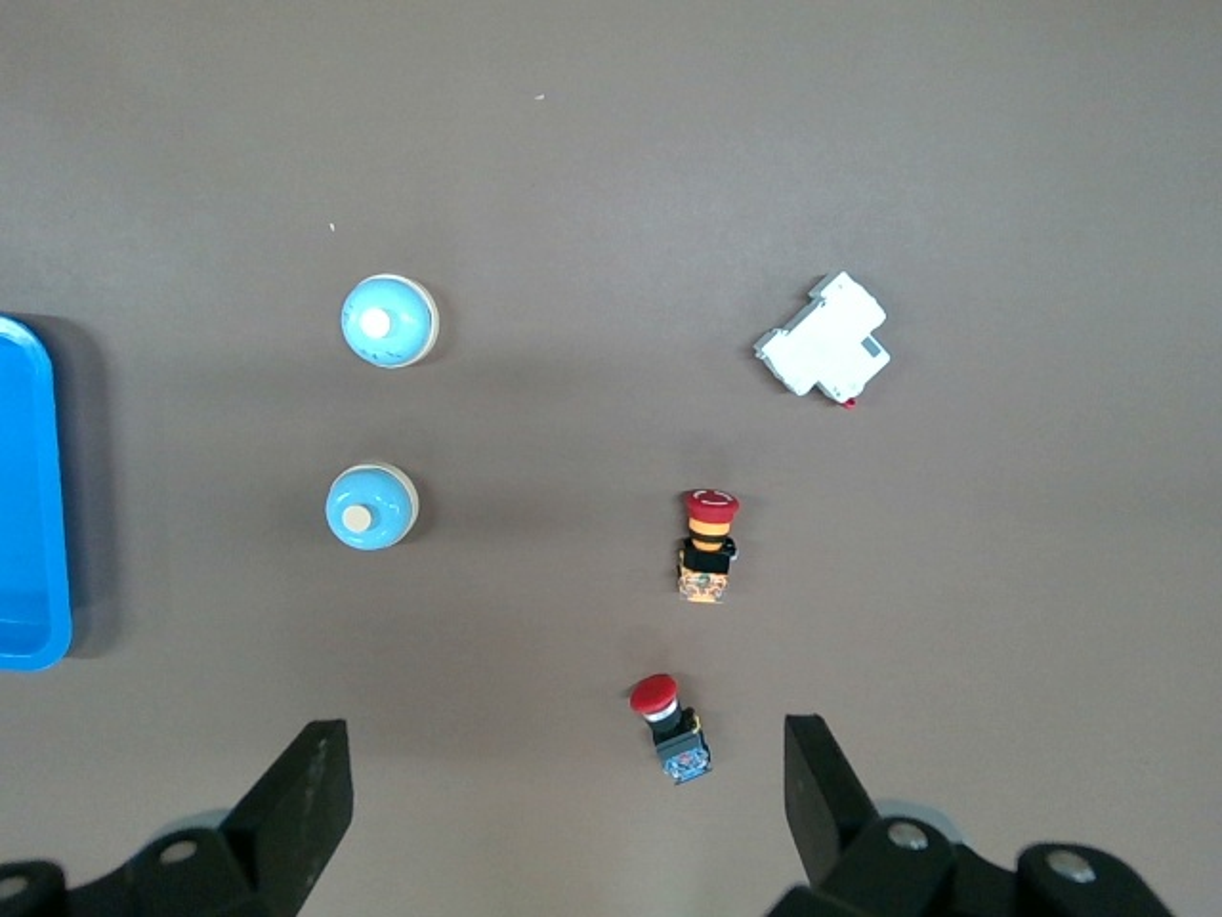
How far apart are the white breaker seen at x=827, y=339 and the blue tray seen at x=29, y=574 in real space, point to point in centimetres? 61.8 cm
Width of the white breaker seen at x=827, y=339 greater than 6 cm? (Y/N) Y
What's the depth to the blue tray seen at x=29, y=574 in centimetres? 56.2 cm
